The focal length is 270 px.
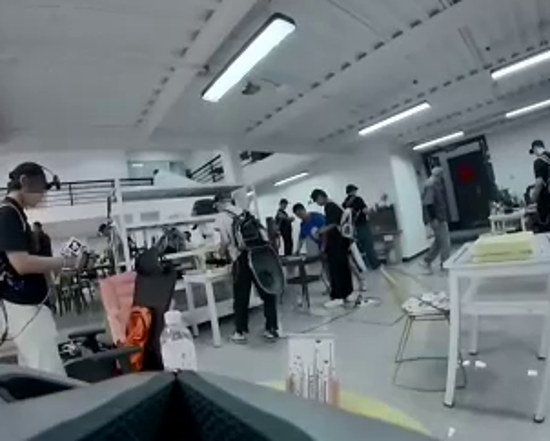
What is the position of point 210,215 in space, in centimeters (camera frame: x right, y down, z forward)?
(-82.3, -6.5, 351.2)

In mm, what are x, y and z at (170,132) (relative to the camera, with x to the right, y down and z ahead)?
(-1456, -1319, 3721)

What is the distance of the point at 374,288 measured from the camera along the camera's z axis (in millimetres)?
4238

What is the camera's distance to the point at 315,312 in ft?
11.409

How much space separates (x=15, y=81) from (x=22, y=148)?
3.531 feet

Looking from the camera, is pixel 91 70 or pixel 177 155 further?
pixel 177 155

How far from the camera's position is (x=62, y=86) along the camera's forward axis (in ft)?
6.806

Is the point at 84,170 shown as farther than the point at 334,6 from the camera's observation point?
Yes

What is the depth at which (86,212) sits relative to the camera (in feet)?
12.609

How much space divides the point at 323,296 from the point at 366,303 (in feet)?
2.488

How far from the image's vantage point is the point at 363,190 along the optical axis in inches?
208.44

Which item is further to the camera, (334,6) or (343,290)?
(343,290)

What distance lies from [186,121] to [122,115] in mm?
934

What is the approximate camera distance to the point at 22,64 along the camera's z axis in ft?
5.120

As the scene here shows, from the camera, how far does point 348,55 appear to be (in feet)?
10.274

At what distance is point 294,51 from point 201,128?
6.107 ft

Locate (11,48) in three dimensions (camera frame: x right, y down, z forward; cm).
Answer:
(-195.2, -148.7, 135.0)

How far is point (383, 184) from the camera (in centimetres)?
528.8

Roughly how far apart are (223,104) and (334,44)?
156.8cm

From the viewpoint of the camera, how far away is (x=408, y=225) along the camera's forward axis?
5440 mm

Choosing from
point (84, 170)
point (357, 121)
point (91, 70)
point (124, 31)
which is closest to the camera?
point (124, 31)

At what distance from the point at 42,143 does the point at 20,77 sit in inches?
43.07

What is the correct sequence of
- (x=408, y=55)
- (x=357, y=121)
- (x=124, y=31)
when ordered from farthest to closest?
(x=357, y=121) → (x=408, y=55) → (x=124, y=31)
